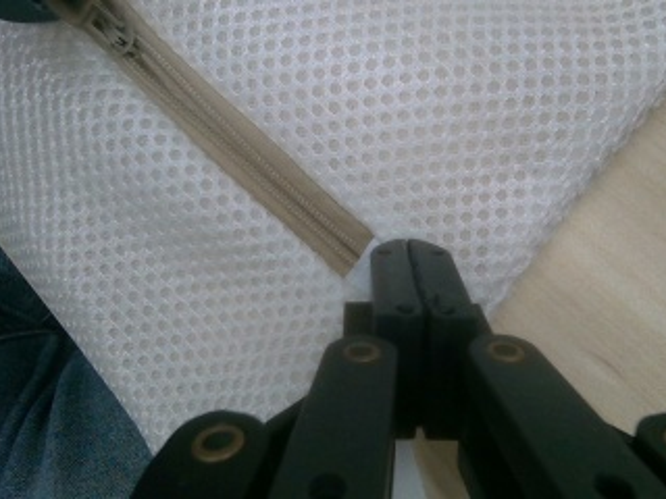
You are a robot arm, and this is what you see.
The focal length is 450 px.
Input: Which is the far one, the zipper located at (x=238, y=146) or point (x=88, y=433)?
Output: point (x=88, y=433)
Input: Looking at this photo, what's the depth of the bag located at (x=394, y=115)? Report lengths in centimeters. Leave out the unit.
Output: 11.2
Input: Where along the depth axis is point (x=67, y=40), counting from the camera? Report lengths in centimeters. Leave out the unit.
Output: 13.1
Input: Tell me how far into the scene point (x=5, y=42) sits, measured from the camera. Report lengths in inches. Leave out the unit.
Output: 5.3
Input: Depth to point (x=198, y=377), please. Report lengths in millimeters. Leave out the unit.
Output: 103
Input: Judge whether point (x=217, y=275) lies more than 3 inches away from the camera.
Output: Yes.
